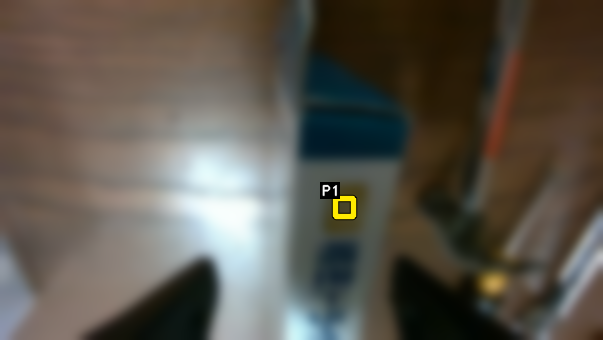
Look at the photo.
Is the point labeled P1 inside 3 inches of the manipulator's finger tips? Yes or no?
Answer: Yes.
